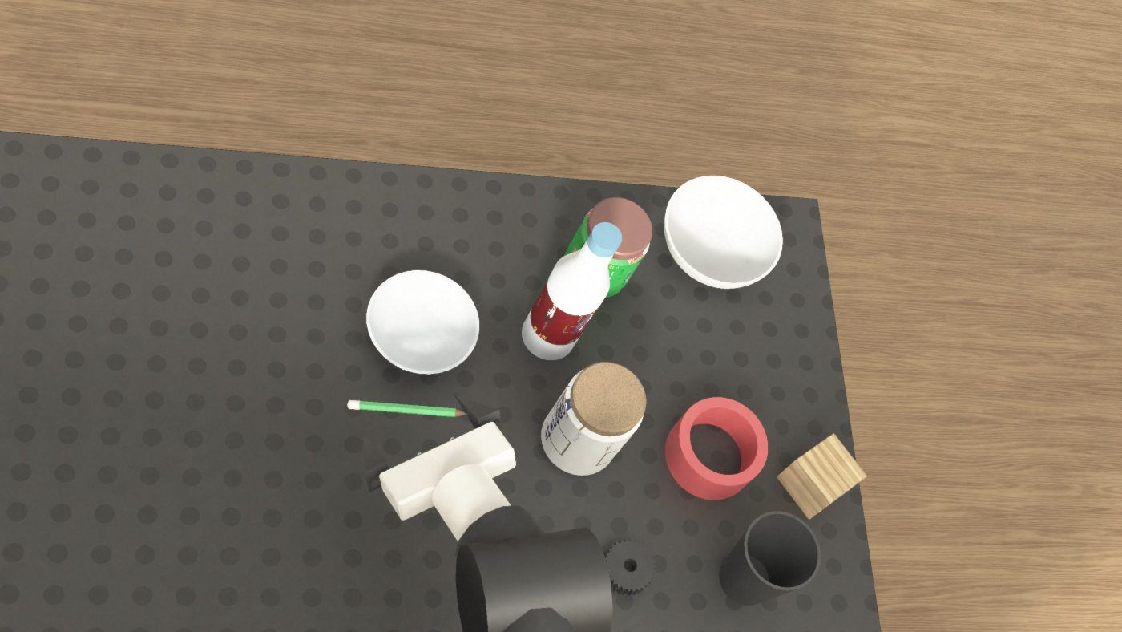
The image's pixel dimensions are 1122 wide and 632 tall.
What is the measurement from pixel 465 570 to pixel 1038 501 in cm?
147.3

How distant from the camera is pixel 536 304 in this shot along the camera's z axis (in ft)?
5.173

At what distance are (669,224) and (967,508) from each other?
38.40 inches

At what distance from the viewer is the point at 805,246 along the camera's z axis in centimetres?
178.0

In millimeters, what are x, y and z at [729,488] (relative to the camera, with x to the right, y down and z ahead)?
(177, 180, 1575)

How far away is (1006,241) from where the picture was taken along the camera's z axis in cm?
267.6

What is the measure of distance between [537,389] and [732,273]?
28.2 centimetres

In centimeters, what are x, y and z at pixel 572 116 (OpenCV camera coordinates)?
(2.0, -33.8, 255.2)

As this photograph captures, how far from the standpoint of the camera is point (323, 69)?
246.6 centimetres

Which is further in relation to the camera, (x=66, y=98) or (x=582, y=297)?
(x=66, y=98)

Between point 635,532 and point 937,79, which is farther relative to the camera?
point 937,79

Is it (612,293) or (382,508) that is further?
(612,293)

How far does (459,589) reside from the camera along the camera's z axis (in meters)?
1.294

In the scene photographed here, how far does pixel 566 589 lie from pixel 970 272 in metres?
1.591

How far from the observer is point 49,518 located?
1.424 m

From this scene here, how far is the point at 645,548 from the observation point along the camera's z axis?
60.83 inches

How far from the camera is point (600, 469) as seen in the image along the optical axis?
1577mm

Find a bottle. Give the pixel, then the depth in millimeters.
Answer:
(571, 295), 1503 millimeters
